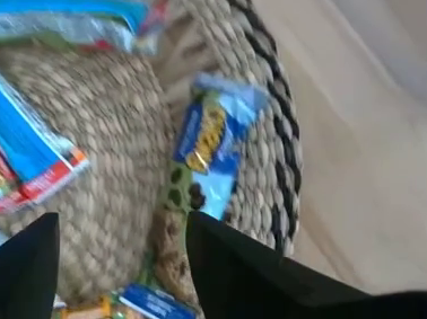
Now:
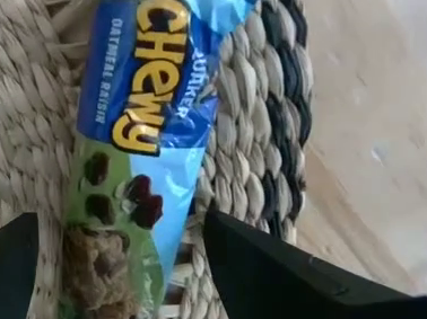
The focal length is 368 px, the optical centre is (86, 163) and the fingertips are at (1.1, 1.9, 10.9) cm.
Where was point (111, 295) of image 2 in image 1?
[172, 247]
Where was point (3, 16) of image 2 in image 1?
[148, 106]
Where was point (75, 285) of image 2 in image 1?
[154, 240]
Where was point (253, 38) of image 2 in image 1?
[268, 132]
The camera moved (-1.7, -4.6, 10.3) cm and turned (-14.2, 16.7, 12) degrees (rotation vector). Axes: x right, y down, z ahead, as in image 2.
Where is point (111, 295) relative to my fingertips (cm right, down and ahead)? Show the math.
Match in image 1: (172, 247)
Lens distortion: small
Without the rotation = (172, 247) rotated by (14.2, -16.7, -12) degrees = (68, 146)
Parallax in y = 146 − 295 = -149 px
Pixels from centre = 146 − 163 = -17 px
Depth = (focal length × move down − pixels from centre × move ahead) ÷ parallax = (368 × (-4.6) − (-17) × 10.3) ÷ (-149) = (-1692.8 − (-175.1)) ÷ (-149) = -1517.7 ÷ (-149) = 10.2 cm
Right of the camera = (x − centre x) × depth ÷ focal length = (111 − 86) × 10.2 ÷ 368 = 0.7 cm
Down from the camera = (y − centre y) × depth ÷ focal length = (295 − 163) × 10.2 ÷ 368 = 3.7 cm
From the fingertips = (right, down, depth) − fingertips = (0.7, 3.7, 10.2) − (1.1, 1.9, 10.9) = (-0.4, 1.8, -0.7) cm
Would the fingertips close on that exact spot? maybe
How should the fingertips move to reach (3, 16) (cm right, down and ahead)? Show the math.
Match in image 1: (148, 106)
Lens distortion: small, but the point shifts too little to triangulate reliably
Depth by eye ≈ 9.8 cm
Right of the camera = (x − centre x) × depth ÷ focal length = (3 − 86) × 9.8 ÷ 368 = -2.2 cm
Down from the camera = (y − centre y) × depth ÷ focal length = (16 − 163) × 9.8 ÷ 368 = -3.9 cm
From the fingertips = (right, down, depth) − fingertips = (-2.2, -3.9, 9.8) − (1.1, 1.9, 10.9) = (-3.3, -5.8, -1.1) cm
Would the fingertips close on that exact spot? no
